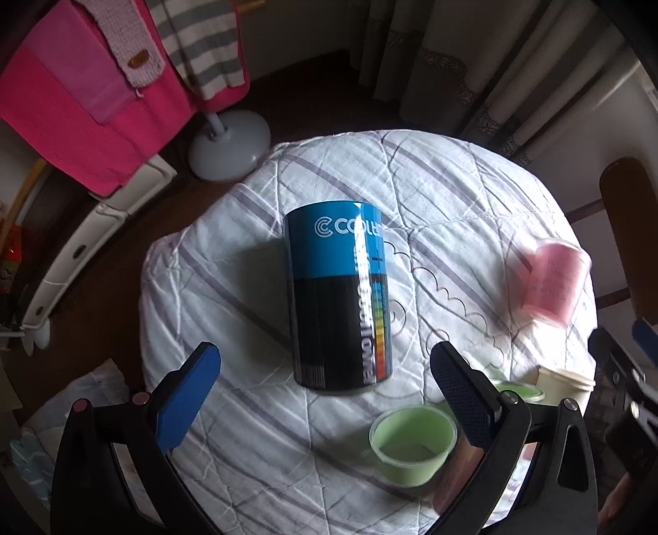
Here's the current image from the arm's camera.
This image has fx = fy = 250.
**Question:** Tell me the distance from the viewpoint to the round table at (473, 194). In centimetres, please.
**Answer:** 19.8 cm

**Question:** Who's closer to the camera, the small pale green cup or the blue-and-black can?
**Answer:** the blue-and-black can

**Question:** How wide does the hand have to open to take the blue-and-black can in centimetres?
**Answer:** 5.7 cm

